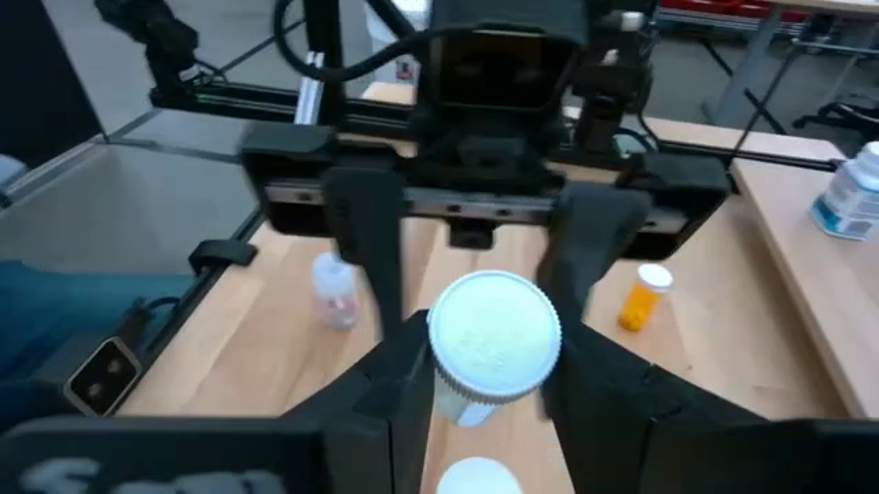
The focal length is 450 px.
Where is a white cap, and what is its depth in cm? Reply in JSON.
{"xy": [496, 336], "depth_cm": 9.1}
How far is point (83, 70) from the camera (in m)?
2.587
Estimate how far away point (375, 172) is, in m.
0.152
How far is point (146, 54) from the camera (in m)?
0.594
